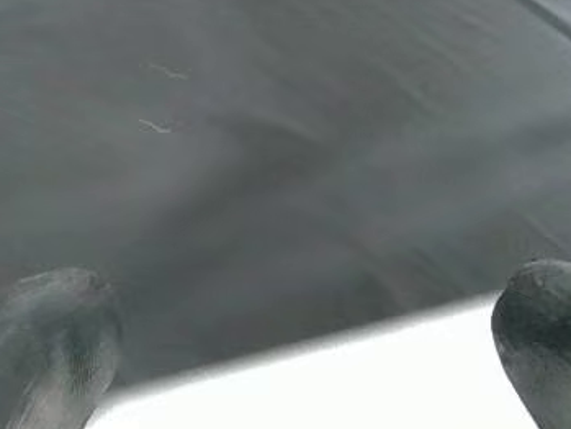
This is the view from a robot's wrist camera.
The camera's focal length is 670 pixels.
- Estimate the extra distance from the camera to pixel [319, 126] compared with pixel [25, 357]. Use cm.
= 16.1
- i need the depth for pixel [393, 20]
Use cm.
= 32.1
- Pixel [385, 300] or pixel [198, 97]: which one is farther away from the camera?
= pixel [198, 97]
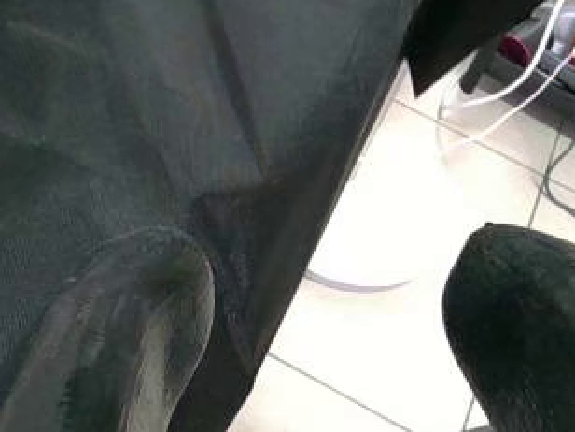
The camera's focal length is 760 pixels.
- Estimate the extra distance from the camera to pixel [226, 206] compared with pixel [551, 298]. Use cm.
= 8.6
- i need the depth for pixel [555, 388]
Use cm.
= 7.4
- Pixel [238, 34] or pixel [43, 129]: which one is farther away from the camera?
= pixel [238, 34]
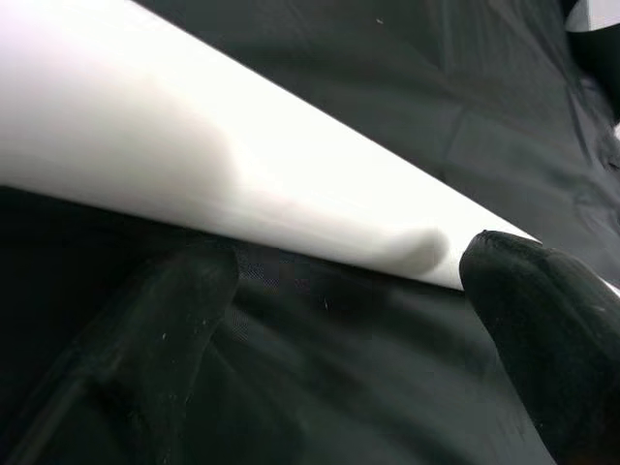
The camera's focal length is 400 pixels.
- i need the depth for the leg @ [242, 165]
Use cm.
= 7.6
